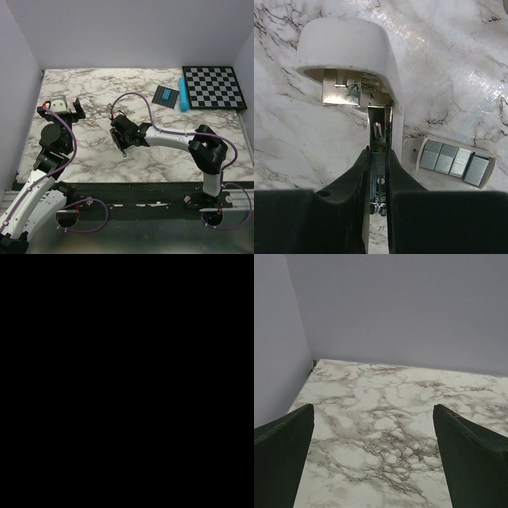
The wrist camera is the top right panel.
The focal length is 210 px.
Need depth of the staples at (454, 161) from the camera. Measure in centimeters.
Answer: 16.8 cm.
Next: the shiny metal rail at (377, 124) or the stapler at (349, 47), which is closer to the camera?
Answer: The stapler.
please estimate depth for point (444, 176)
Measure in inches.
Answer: 7.0 in.
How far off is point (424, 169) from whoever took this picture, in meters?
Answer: 0.178 m.
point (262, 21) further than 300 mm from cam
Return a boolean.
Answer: False
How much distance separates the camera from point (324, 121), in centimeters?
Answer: 18.8 cm.
